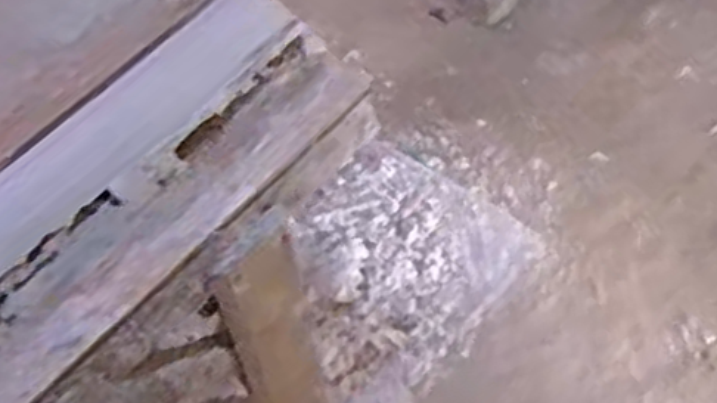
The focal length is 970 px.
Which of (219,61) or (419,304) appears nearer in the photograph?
(219,61)

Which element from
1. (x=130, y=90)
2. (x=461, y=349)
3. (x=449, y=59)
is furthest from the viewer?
(x=449, y=59)

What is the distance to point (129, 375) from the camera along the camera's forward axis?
3.531 feet

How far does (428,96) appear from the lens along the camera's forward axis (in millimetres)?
2340

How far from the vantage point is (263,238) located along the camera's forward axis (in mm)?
1109

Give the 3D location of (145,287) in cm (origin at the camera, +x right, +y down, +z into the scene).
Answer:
(-22.4, 9.0, 102.7)

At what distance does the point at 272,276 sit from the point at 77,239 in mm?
225

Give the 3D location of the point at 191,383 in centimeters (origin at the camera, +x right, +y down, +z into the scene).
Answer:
(-20.1, 21.8, 117.3)

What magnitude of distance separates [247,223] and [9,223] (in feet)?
0.828

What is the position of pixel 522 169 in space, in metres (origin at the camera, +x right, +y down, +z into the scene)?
(0.366, -0.072, 2.153)

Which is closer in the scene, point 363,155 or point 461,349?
point 461,349

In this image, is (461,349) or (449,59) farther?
(449,59)

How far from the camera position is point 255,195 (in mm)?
1093

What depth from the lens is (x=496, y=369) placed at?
6.000ft

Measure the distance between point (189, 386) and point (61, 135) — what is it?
1.097ft

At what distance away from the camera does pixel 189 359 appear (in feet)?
3.744

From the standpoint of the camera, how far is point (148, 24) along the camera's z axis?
4.220 feet

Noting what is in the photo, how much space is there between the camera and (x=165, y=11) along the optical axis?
130.6 centimetres

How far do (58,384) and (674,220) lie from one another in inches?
60.70

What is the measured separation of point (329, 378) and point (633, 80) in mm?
991

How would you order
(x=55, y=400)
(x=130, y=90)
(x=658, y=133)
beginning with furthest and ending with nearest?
(x=658, y=133) > (x=130, y=90) > (x=55, y=400)

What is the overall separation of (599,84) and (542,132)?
18.2 centimetres

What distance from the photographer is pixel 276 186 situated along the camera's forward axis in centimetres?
111.0
